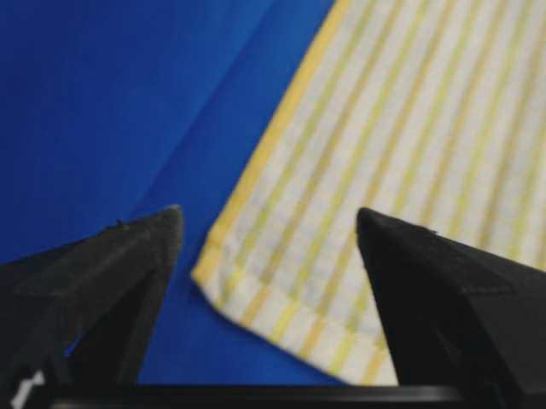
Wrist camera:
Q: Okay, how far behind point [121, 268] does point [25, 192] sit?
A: 11.6 centimeters
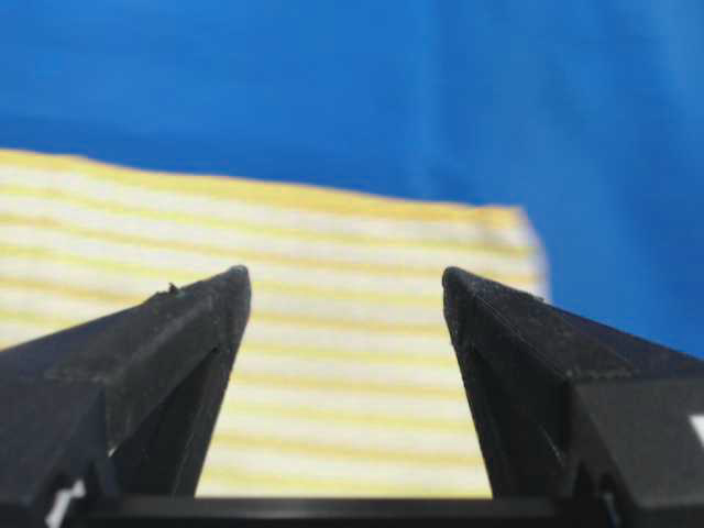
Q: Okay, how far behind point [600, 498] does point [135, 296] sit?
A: 19.1 centimeters
